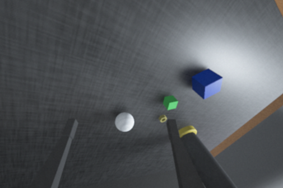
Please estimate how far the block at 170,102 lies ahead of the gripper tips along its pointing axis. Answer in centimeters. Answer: About 12.0 centimeters along the axis.
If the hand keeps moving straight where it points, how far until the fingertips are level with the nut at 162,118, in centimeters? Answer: The nut at 162,118: 12.2 centimeters.
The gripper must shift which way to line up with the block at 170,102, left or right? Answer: Right, judging by the image.
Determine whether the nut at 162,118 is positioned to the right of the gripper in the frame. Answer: Yes.
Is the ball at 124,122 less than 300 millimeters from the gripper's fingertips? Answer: Yes.
